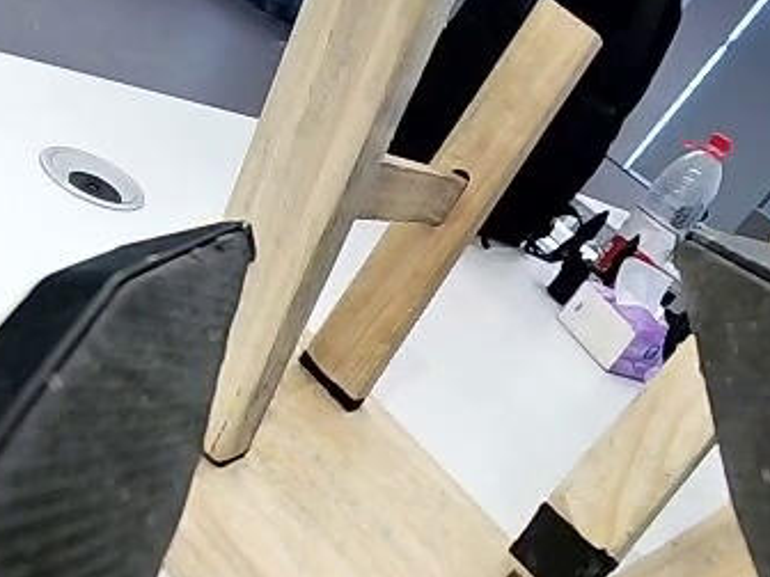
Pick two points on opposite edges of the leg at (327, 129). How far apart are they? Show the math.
True size ≈ 3.8 cm
Endpoints: (264, 106), (382, 149)
Apparent size = √((382 − 264)² + (149 − 106)²) = 126 px
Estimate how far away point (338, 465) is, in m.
0.29
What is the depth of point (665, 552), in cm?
19.5
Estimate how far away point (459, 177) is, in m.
0.33
